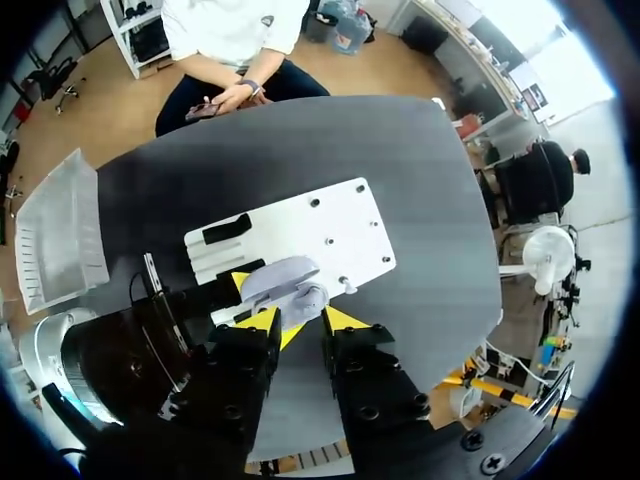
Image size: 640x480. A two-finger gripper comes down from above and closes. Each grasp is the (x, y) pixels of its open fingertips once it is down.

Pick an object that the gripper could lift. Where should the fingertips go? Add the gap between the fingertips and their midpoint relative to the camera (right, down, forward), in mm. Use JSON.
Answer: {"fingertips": [[332, 286], [356, 280]], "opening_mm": 37, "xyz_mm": [53, 74, 300]}

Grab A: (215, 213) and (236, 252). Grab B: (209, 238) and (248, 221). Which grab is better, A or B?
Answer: A

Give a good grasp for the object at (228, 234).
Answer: [[200, 242], [257, 218]]

